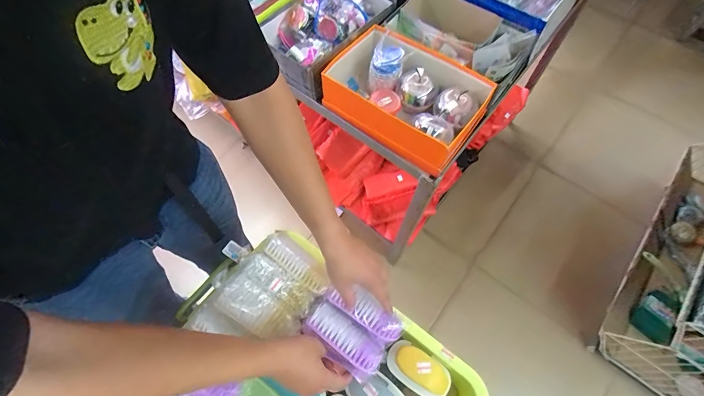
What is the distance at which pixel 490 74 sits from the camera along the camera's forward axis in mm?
715

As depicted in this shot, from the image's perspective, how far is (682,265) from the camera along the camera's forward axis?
1.276m

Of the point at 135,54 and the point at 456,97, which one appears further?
the point at 456,97

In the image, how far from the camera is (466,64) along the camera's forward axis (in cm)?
77.0

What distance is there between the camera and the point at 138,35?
0.292 meters

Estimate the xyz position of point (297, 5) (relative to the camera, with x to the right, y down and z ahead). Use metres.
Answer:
(-0.136, -0.480, 0.859)

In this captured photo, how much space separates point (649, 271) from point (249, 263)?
1.395 m

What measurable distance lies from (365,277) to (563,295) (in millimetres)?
1341

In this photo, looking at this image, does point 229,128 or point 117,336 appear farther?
point 229,128

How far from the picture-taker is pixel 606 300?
140.4 centimetres

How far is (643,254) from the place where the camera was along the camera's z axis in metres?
1.206

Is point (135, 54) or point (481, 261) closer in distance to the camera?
point (135, 54)

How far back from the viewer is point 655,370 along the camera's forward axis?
3.509 ft

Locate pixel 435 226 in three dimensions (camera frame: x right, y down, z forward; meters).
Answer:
(0.380, 0.131, 1.573)

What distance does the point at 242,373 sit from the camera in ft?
1.364

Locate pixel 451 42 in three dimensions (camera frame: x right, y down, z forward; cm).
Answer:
(22.9, -35.8, 79.6)

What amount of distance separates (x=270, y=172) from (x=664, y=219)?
62.03 inches

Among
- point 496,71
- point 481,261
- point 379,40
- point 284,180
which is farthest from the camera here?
point 481,261

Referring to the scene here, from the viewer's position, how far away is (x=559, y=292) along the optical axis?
150.0 cm

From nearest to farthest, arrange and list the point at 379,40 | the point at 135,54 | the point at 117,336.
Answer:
the point at 135,54, the point at 117,336, the point at 379,40

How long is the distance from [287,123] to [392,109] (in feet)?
1.250

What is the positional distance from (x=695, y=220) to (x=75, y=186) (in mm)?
1882

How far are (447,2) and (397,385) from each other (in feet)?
3.321
